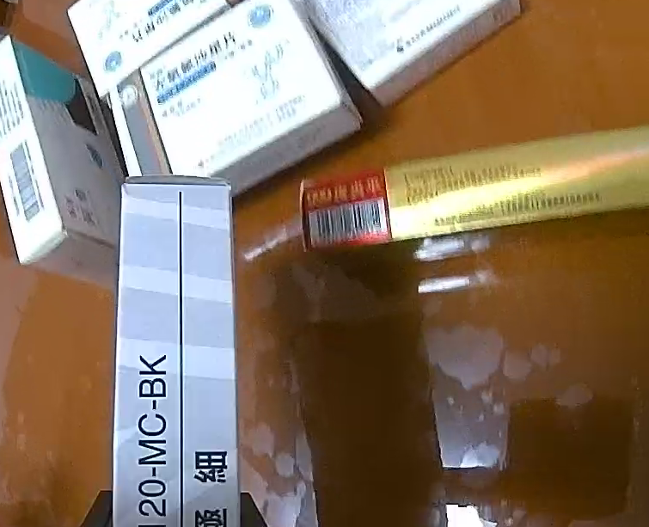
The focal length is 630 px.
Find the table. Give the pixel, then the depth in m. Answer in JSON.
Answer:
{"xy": [584, 373], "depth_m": 0.196}

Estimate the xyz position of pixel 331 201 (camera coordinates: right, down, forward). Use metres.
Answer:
(0.002, -0.019, 0.199)

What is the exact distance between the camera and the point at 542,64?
224 millimetres

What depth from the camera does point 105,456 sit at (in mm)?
257

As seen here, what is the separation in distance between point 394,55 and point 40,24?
23.3cm

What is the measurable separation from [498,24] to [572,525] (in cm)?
17.7

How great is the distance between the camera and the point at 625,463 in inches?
7.27

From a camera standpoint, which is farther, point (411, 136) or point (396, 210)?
point (411, 136)

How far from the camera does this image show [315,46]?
0.214m

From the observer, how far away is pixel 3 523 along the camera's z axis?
272 mm

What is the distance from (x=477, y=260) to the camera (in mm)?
218

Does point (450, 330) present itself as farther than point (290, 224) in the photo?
No

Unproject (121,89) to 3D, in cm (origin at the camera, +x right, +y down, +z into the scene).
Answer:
(-7.8, -7.2, 24.3)

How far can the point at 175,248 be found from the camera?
13.0cm

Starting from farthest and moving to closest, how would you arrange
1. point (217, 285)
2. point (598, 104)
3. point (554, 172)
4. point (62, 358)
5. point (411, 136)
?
point (62, 358)
point (411, 136)
point (598, 104)
point (554, 172)
point (217, 285)

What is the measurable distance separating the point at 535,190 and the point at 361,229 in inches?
2.13

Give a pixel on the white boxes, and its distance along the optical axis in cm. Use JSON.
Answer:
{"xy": [223, 46], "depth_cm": 22.7}

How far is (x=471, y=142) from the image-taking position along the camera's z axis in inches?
8.97

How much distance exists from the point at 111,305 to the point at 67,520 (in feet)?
0.335

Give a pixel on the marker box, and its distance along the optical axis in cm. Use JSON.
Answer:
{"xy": [176, 425], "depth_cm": 11.7}
